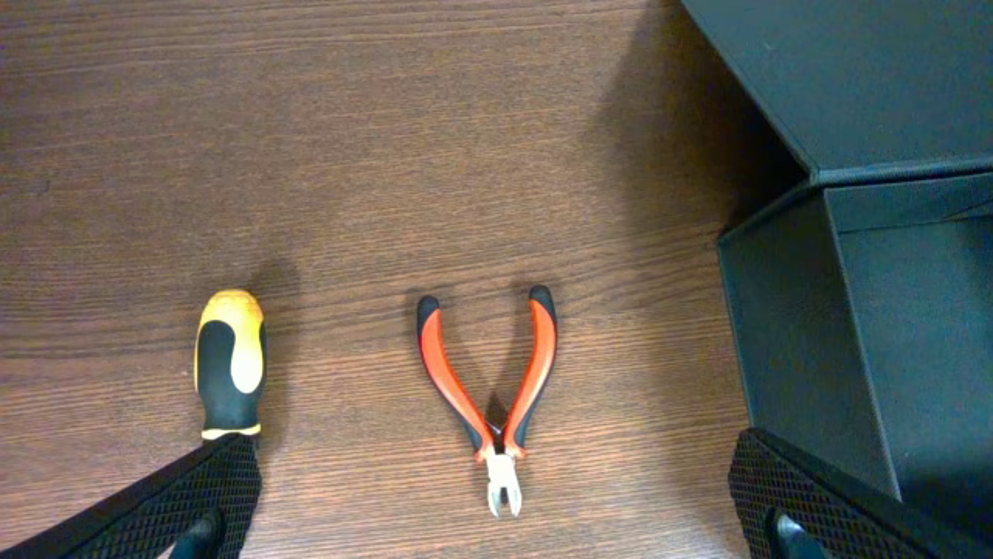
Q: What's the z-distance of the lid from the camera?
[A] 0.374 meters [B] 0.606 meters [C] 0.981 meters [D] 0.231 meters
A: D
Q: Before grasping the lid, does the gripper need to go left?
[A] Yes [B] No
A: B
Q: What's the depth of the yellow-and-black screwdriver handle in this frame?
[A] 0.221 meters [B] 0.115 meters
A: A
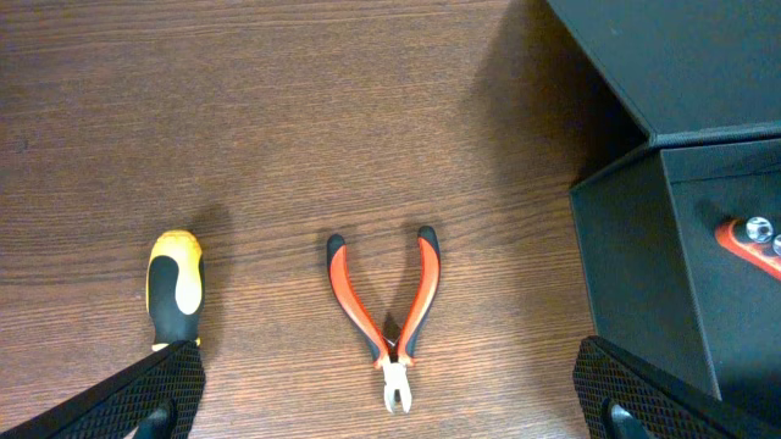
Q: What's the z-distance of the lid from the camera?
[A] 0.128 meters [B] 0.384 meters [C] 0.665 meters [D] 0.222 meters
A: D
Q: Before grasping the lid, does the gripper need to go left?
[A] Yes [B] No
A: B
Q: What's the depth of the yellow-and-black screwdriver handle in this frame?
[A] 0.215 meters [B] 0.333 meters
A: A
